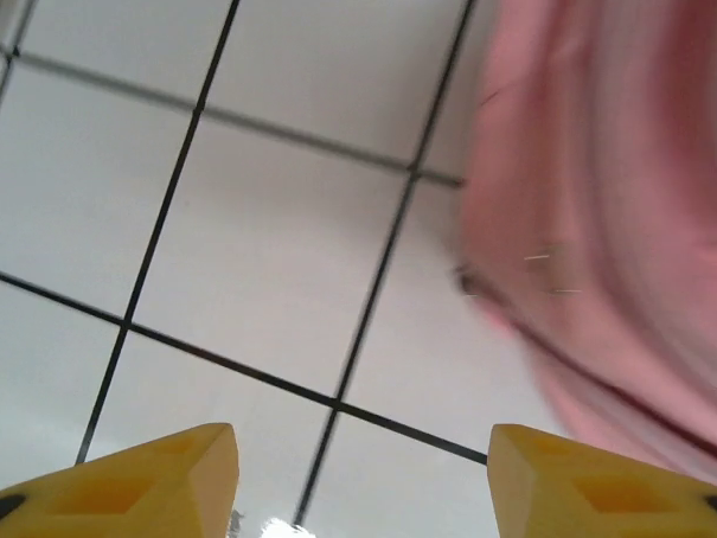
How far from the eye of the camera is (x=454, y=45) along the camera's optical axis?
19.3cm

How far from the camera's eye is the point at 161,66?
0.210 meters

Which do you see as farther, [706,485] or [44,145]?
[44,145]

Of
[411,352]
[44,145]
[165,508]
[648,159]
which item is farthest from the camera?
[44,145]

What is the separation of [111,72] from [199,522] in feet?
0.687

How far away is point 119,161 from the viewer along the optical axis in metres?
0.210

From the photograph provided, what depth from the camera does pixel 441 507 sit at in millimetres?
182

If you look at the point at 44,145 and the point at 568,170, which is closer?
the point at 568,170

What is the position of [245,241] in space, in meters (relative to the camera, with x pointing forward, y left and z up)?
(0.199, 0.048, 0.012)

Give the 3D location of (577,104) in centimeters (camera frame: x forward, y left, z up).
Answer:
(12.4, -5.8, 4.3)

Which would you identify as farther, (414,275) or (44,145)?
(44,145)

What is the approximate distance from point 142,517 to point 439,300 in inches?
5.62

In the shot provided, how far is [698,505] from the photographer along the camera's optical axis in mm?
61

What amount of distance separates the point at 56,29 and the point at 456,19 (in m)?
0.185

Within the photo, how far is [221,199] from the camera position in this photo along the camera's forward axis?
0.202 metres

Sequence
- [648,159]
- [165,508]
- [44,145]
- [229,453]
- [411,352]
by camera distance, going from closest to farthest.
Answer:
[165,508] → [229,453] → [648,159] → [411,352] → [44,145]

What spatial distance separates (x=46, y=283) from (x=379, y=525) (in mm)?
180

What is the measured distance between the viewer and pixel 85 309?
0.680 ft

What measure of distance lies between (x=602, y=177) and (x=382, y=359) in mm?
106

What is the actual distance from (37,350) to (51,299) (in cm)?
2.4

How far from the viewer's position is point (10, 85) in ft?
0.722

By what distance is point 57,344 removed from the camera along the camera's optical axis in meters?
0.208

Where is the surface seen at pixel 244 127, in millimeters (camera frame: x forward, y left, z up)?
(203, 49, 61)
